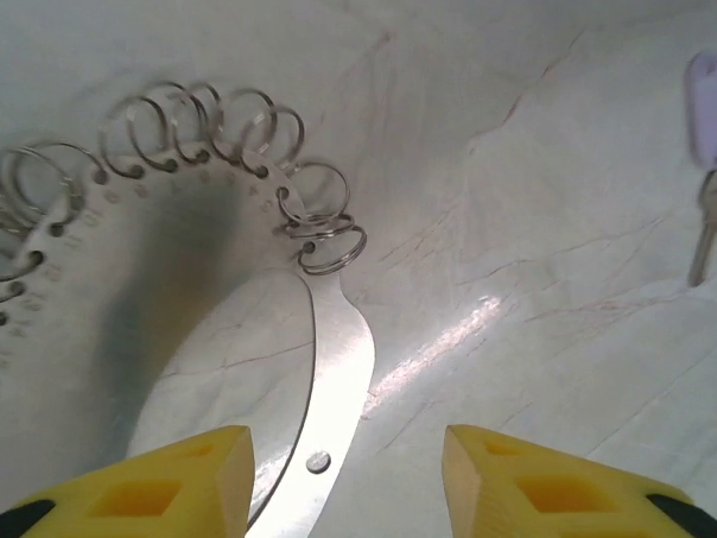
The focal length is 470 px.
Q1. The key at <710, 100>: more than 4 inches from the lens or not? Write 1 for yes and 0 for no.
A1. 1

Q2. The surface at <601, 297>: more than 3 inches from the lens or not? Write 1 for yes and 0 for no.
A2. 1

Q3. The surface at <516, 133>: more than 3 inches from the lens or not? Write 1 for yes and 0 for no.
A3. 1

